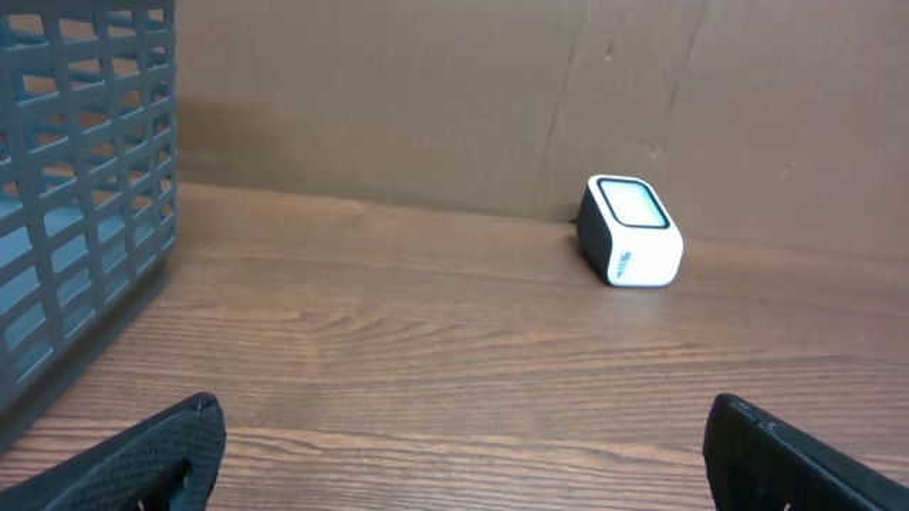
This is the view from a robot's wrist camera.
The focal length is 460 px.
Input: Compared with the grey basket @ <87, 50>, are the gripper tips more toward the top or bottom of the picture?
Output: bottom
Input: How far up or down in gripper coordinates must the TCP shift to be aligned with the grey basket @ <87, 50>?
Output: up: 0.064 meters
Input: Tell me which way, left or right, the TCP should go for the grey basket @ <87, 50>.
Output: left
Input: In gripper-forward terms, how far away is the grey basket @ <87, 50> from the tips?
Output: 0.189 meters
